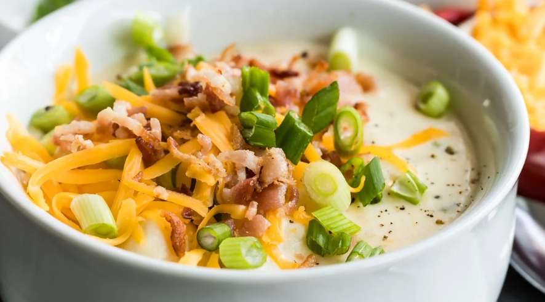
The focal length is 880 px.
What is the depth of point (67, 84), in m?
0.256
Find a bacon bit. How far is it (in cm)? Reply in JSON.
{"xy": [176, 232], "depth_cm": 19.5}
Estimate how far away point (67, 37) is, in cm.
26.0
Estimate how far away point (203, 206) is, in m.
0.202
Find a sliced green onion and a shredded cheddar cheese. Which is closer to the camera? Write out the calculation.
Sliced green onion: at (293, 136), depth ≈ 21.6 cm
Shredded cheddar cheese: at (81, 71), depth ≈ 25.8 cm
Compare the depths: 21.6 < 25.8
Closer to the camera: sliced green onion
